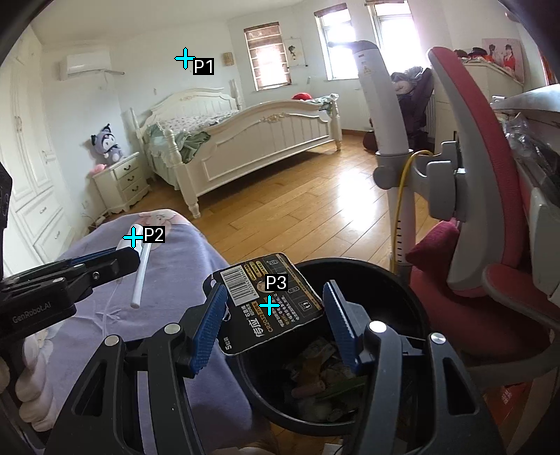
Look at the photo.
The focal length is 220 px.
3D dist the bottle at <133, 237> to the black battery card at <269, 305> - 0.4 feet
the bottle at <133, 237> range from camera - 0.4 feet
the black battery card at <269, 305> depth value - 0.4 feet
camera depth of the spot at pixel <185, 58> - 7.8 feet
